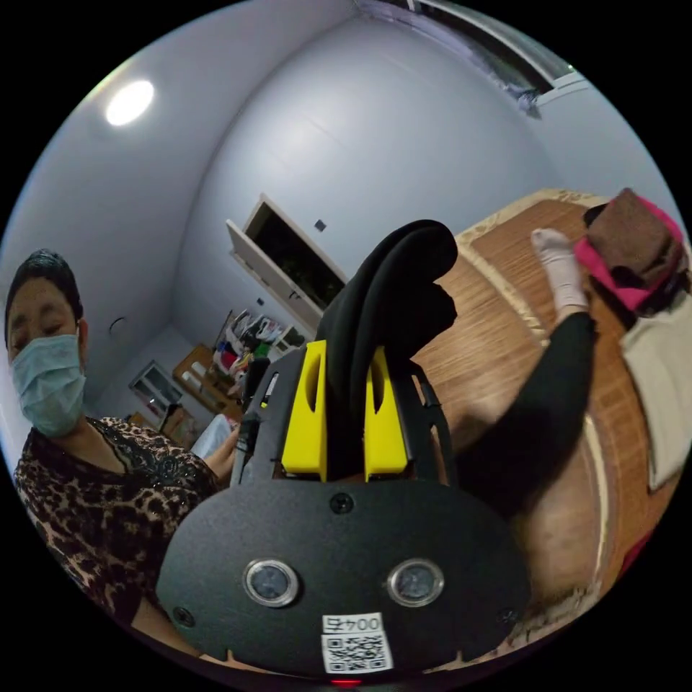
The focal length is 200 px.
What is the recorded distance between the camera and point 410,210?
1634 millimetres

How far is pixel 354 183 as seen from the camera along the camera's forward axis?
1599 mm

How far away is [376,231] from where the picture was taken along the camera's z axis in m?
1.892

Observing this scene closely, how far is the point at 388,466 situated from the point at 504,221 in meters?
1.477

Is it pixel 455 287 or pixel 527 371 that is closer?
pixel 527 371

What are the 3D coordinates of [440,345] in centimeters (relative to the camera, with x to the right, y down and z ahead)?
(31.3, -2.5, 66.0)

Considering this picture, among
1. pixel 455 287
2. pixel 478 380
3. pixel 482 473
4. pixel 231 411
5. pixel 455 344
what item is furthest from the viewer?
pixel 231 411

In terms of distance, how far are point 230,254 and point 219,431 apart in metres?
2.594

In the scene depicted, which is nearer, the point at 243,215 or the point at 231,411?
the point at 243,215

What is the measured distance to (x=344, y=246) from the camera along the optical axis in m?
2.117

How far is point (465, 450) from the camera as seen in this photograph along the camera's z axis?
0.360 metres

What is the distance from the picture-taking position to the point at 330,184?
5.446 feet

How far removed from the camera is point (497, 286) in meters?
0.606

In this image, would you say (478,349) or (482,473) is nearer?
(482,473)

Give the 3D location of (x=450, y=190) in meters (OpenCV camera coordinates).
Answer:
(0.921, -1.476, 1.364)

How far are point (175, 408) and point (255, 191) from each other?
14.207 feet

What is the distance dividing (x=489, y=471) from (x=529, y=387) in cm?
19.6

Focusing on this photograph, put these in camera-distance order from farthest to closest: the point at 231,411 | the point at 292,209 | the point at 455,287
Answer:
the point at 231,411 → the point at 292,209 → the point at 455,287

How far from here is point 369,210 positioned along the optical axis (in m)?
1.762

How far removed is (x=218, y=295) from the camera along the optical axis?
322.8 centimetres

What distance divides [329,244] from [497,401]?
7.520 feet

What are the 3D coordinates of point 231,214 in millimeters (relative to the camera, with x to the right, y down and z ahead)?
(-1648, -1926, 2168)

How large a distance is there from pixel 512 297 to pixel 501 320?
10.9cm
